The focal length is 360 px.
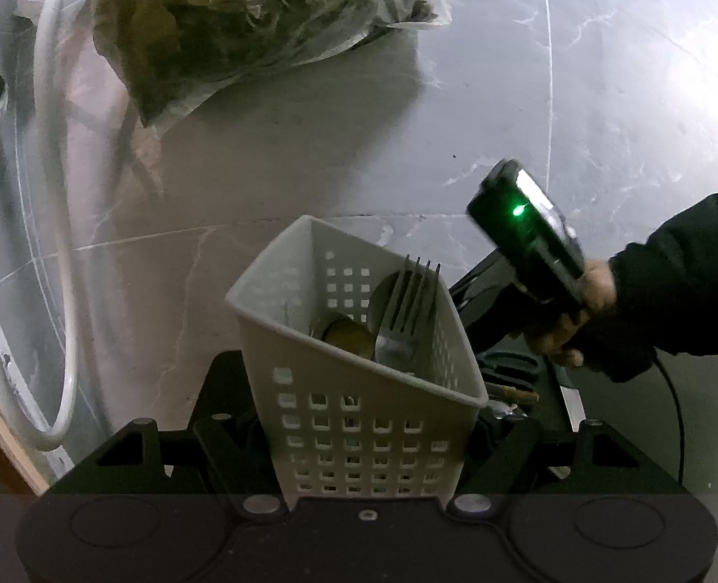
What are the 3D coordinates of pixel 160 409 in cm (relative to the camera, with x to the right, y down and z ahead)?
(-28.3, 16.3, 43.4)

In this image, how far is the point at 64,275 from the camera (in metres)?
0.325

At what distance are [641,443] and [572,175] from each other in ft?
0.892

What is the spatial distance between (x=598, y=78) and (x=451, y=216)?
0.235 metres

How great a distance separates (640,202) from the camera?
0.320 meters

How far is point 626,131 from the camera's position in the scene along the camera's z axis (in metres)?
0.287

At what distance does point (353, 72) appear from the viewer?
277 millimetres

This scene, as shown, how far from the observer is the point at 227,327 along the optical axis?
38.4 centimetres

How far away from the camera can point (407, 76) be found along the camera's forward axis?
0.278 meters

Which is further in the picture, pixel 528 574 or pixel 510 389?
pixel 510 389

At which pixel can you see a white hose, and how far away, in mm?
(70, 327), 326 mm

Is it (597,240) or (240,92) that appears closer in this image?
(240,92)

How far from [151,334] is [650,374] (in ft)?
1.983

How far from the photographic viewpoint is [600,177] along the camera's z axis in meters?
0.311

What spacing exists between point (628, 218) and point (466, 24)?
279mm

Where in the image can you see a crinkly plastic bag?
(248, 35)

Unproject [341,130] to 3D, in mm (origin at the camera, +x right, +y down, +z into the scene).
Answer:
(-15, -145, 300)

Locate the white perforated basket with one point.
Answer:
(364, 367)

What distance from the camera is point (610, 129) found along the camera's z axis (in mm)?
289

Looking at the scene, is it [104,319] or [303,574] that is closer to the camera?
[303,574]

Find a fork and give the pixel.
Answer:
[414,294]
